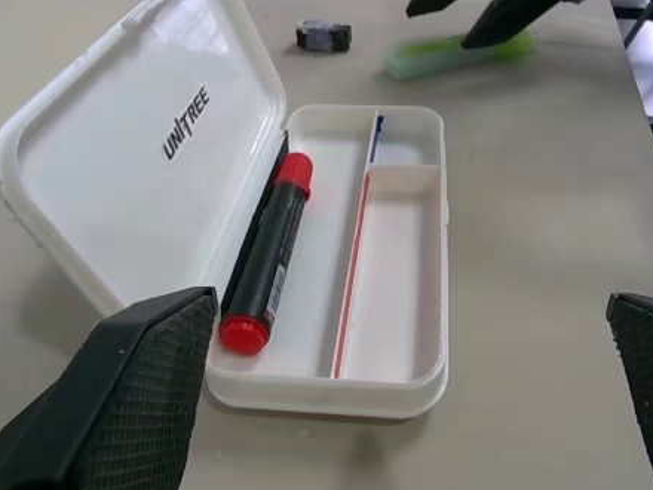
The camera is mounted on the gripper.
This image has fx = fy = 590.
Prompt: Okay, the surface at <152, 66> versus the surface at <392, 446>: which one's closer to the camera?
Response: The surface at <392, 446>.

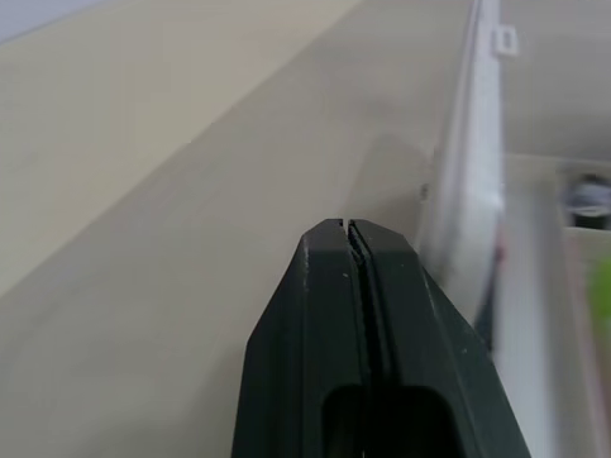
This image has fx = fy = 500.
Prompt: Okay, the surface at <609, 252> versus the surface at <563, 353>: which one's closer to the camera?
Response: The surface at <563, 353>.

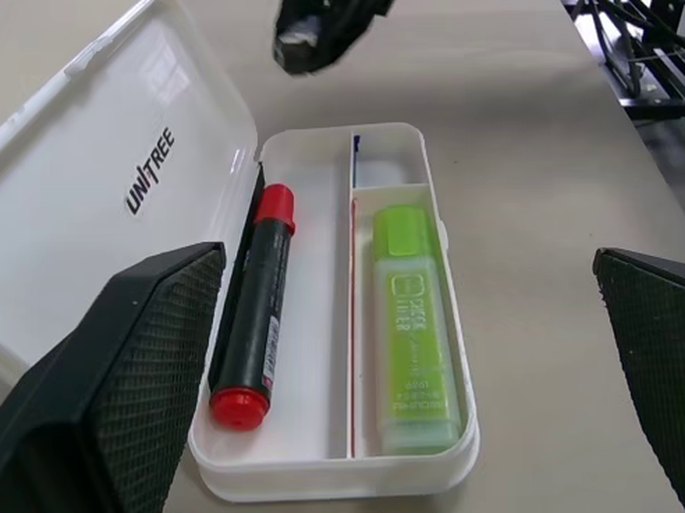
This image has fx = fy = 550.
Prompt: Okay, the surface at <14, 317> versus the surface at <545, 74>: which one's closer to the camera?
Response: The surface at <14, 317>.

